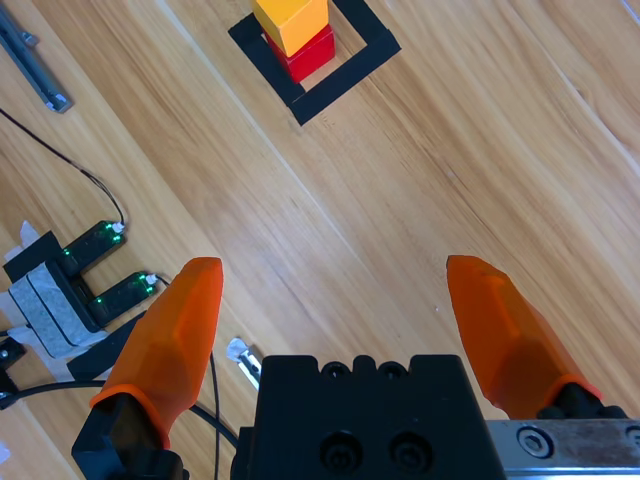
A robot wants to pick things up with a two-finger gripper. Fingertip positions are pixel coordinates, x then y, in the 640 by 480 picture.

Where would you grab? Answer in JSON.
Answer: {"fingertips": [[64, 241], [122, 327]]}

